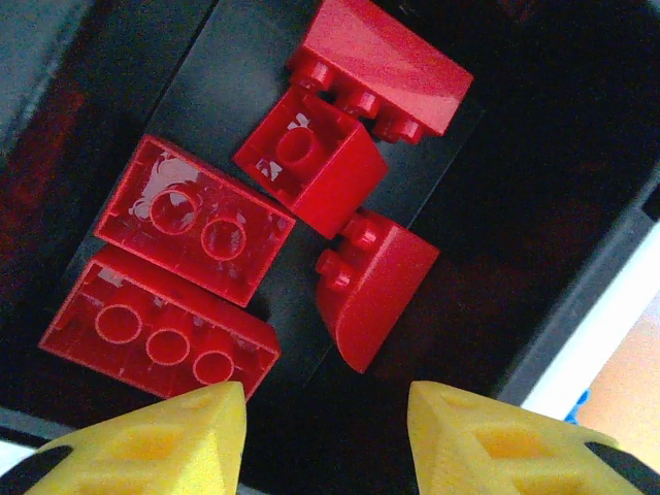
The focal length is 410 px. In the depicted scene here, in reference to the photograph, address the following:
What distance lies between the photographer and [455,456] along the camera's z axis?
6.2cm

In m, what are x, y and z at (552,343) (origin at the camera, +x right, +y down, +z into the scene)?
(0.051, 0.021, 0.090)

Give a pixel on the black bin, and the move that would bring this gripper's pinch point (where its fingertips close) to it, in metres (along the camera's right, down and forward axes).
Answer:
(259, 93), offset (-0.022, -0.086, 0.040)

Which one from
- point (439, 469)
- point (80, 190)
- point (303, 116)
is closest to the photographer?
point (439, 469)

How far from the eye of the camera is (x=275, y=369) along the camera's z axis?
0.160m

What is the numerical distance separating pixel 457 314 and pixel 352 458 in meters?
0.055

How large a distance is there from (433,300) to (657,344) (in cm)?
13.5

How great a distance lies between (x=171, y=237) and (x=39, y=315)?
0.177ft

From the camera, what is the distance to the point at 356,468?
0.396 ft

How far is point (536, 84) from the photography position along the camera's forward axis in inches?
4.66

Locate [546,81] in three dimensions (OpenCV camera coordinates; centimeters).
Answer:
(6.3, -4.8, 11.5)

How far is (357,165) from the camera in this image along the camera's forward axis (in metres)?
0.122

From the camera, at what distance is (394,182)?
0.498 feet

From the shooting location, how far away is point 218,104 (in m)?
0.131

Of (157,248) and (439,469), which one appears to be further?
(157,248)

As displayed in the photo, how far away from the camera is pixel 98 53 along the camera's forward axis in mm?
70
